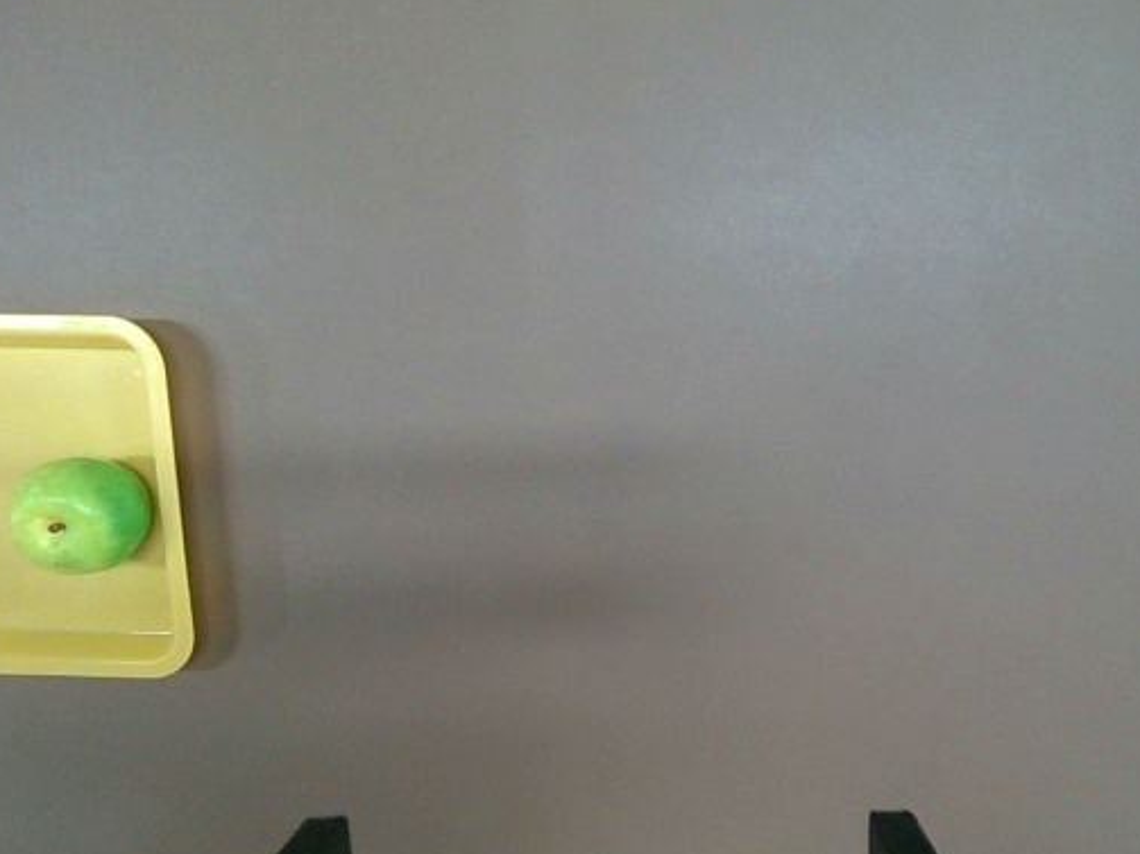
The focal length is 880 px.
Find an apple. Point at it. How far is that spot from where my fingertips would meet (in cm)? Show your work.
Where the fingertips would meet: pixel (612, 830), depth ≈ 16.4 cm
Apple: pixel (82, 515), depth ≈ 58.1 cm
Ahead = object depth - fingertip depth = 58.1 - 16.4 = 41.7 cm
Right of the fingertips ≈ -38.1 cm
Down from the fingertips ≈ -5.7 cm
Straight-line distance = sqrt(ahead^2 + right^2 + down^2) = sqrt(41.7^2 + (-38.1)^2 + (-5.7)^2) = 56.8 cm
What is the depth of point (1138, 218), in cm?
57.0
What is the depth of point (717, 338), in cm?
60.2
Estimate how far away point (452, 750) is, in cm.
68.4
